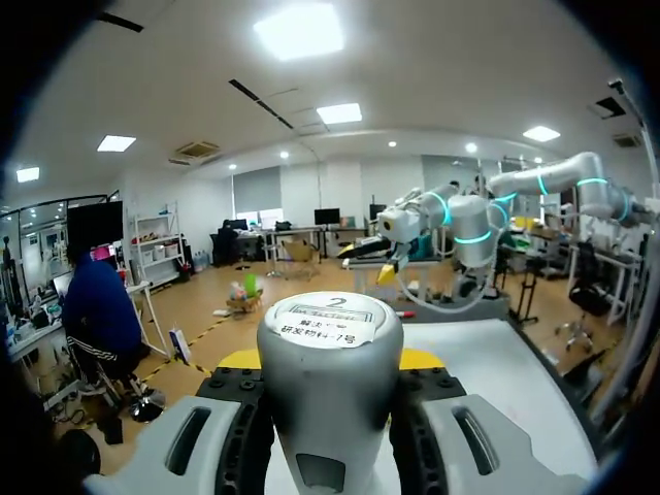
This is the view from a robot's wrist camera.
Operator: In terms of distance to the camera, which is greater: point x=301, y=194 or point x=281, y=150? Answer in JSON.
Robot: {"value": "point x=301, y=194"}
Operator: In terms of distance to the camera, which is greater: point x=480, y=226 or point x=425, y=264? Answer in JSON.
Robot: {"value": "point x=425, y=264"}
Operator: In terms of distance to the camera, which is greater: point x=314, y=71 or point x=405, y=357? Answer in JSON.
Robot: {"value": "point x=314, y=71"}
